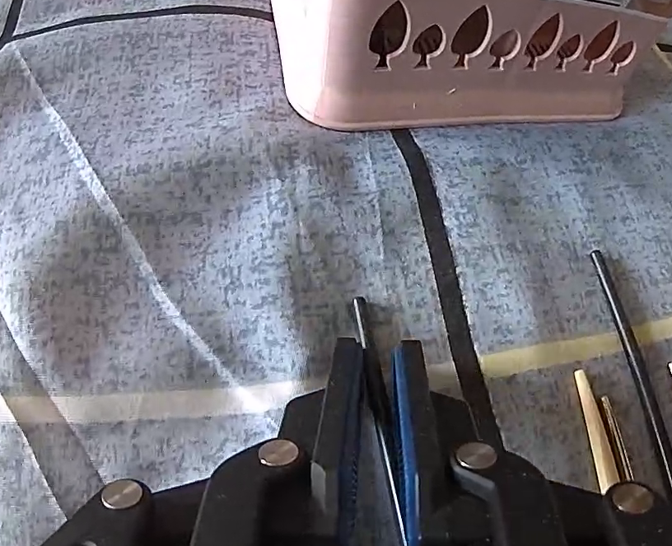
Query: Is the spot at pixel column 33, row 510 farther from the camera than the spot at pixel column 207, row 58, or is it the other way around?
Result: the spot at pixel column 207, row 58
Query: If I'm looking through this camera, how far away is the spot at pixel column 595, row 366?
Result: about 13.4 cm
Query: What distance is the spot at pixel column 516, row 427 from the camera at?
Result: about 12.4 cm
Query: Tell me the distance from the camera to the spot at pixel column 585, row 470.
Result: about 11.9 cm
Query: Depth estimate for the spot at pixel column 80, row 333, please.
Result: about 12.2 cm
